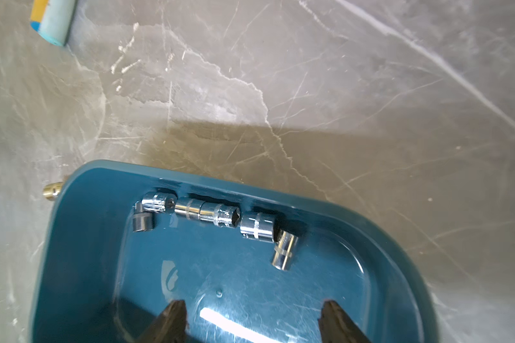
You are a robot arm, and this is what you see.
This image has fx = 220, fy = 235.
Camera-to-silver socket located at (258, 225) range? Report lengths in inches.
6.1 inches
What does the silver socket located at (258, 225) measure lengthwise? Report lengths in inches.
1.1 inches
